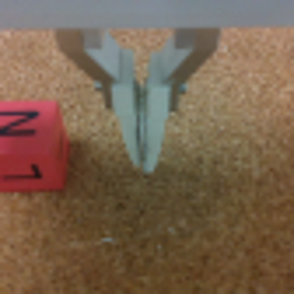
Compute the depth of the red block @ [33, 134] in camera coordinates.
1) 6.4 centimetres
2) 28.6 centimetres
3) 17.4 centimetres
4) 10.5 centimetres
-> 3) 17.4 centimetres
